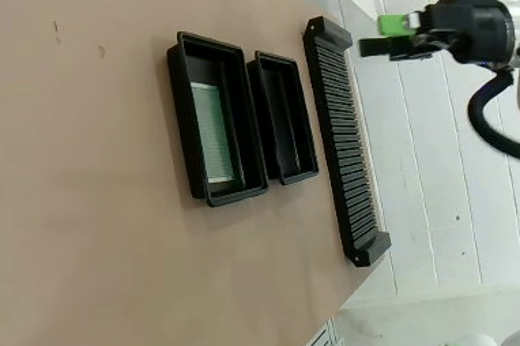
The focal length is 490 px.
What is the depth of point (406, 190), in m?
2.092
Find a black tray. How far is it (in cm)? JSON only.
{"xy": [225, 166], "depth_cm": 58.4}
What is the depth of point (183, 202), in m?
0.500
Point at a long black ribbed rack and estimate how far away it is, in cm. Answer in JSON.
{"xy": [364, 243], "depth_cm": 96.1}
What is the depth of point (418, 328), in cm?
211.2
